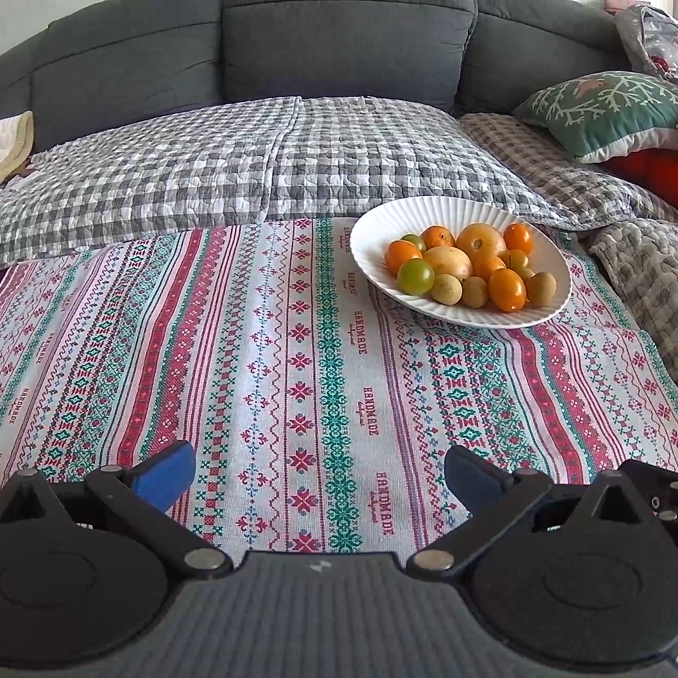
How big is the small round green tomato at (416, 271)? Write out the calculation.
Physical size ≈ 2.9 cm
Endpoints: (416, 258), (416, 295)
Size in the image = 295 - 258 = 37 px
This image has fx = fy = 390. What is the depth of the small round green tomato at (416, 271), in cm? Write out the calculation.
Distance from the camera = focal length · physical size / size in the image = 390 · 2.9 / 37 = 30.6 cm
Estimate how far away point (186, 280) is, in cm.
37.7
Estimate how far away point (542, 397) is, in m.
0.266
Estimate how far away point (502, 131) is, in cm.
62.6
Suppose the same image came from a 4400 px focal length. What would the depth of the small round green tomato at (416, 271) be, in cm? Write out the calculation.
Distance from the camera = focal length · physical size / size in the image = 4400 · 2.9 / 37 = 344.9 cm
